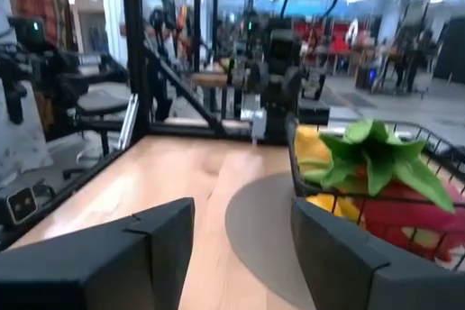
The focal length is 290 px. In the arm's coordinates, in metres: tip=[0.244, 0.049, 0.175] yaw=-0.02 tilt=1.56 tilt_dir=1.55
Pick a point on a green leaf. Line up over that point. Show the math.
Green leaf: pixel (414, 174)
Spot straight below the gripper: below the picture
Error right in the picture ≈ 0.165 m
Error up in the picture ≈ 0.144 m
Picture right, in the arm's axes = (cos(yaw), sin(yaw)) = (cos(-0.02), sin(-0.02)) = (1.000, -0.020)
Picture up, in the arm's axes = (-sin(yaw), cos(yaw)) = (0.020, 1.000)
Move = error right · picture right + error up · picture up = 0.165 · (1.000, -0.020) + 0.144 · (0.020, 1.000) = (0.168, 0.141) m
Goal = tip + move = (0.244, 0.049) + (0.168, 0.141) = (0.412, 0.190) m
Length of the move = √(0.168² + 0.141²) = 0.219 m
Lined up before moving (within 0.02 m)? 0.219 ≥ 0.02, so no
